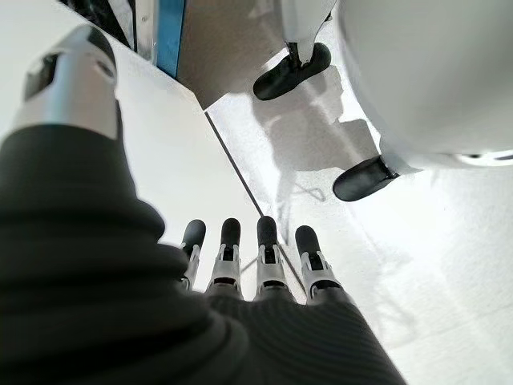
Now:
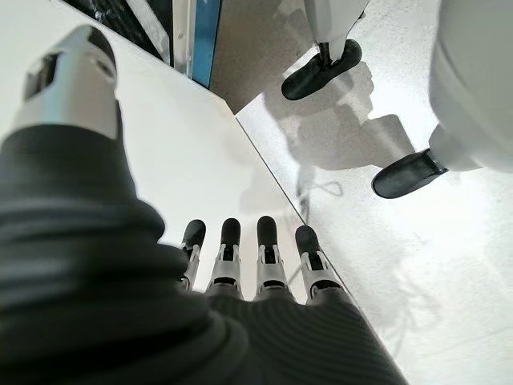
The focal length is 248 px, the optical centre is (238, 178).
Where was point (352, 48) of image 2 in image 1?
[321, 52]
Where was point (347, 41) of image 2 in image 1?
[316, 44]
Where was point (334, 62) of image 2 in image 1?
[304, 64]
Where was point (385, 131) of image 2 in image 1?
[347, 135]
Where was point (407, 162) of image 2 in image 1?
[363, 167]
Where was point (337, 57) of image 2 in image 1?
[307, 59]
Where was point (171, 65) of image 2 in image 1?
[135, 50]
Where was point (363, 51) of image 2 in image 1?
[332, 55]
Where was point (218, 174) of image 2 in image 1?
[173, 165]
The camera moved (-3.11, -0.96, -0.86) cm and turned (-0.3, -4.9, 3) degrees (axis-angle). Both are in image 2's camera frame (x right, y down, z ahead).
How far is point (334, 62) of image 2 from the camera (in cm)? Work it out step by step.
Match in image 1: (304, 64)
Lens distortion: small
Corrected for the turn = (304, 64) rotated by (0.3, 4.9, -3) degrees = (321, 55)
Shift in x = 321 − 334 = -13 px
Pixels from centre = 321 − 238 = 83 px
Depth = (focal length × move right − pixels from centre × move ahead) / shift = (248 × (-3.11) − 83 × (-0.86)) / (-13) = (-771.28 − (-71.38)) / (-13) = -699.9 / (-13) = 53.8 cm
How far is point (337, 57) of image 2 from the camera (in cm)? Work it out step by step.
Match in image 1: (307, 59)
Lens distortion: small
Corrected for the turn = (307, 59) rotated by (0.3, 4.9, -3) degrees = (324, 50)
Shift in x = 324 − 337 = -13 px
Pixels from centre = 324 − 238 = 86 px
Depth = (focal length × move right − pixels from centre × move ahead) / shift = (248 × (-3.11) − 86 × (-0.86)) / (-13) = (-771.28 − (-73.96)) / (-13) = -697.32 / (-13) = 53.6 cm
